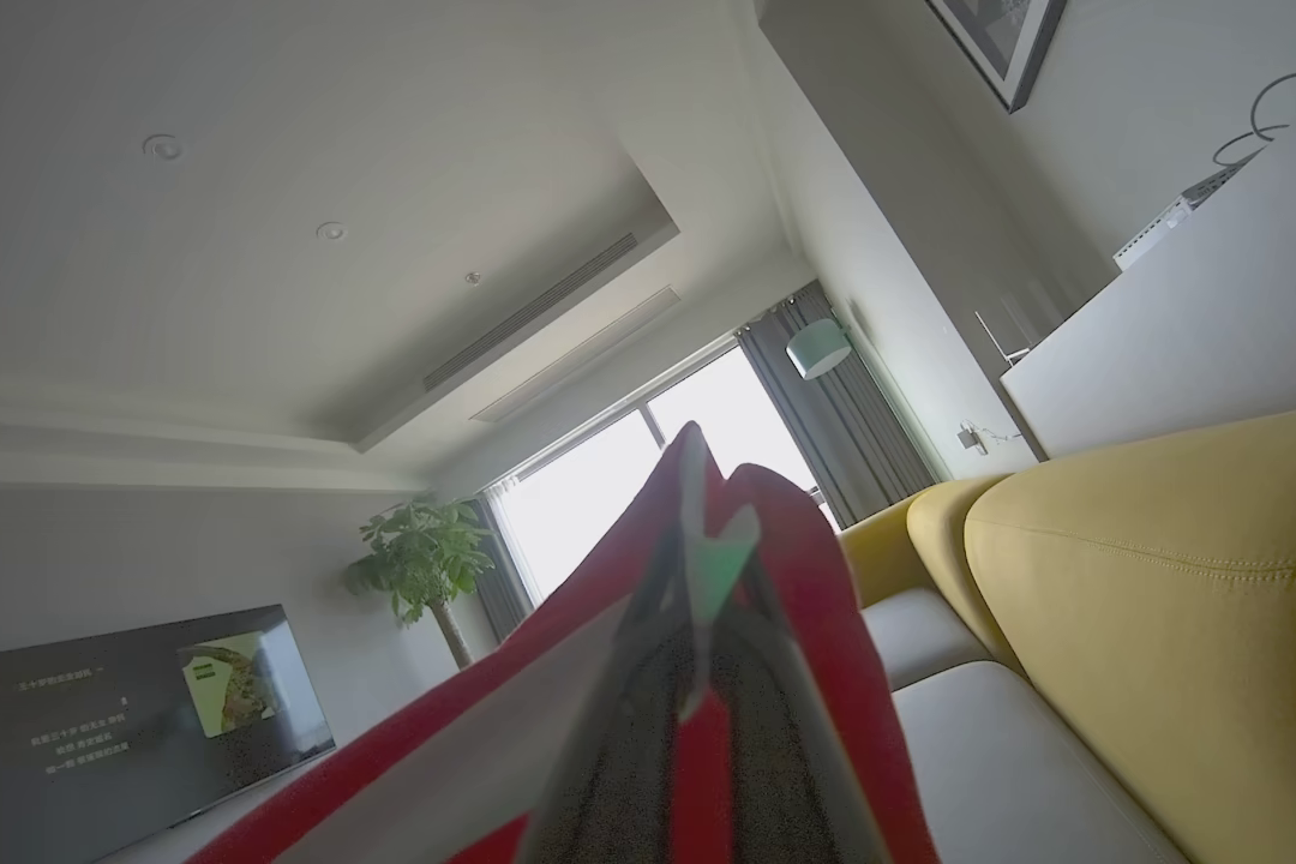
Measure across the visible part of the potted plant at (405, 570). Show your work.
Real size: about 61.3 cm
Edge pixels: (359, 559), (475, 588)
Size in the image = sqrt((475 - 359)^2 + (588 - 559)^2) = 120 px
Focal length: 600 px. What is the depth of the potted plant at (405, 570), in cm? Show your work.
Distance = focal length * real size / size in the image = 600 * 61.3 / 120 = 306.5 cm
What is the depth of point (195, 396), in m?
2.343
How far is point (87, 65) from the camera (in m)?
1.300
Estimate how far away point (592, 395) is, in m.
3.426
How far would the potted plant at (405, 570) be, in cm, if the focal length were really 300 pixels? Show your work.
Distance = focal length * real size / size in the image = 300 * 61.3 / 120 = 153.2 cm
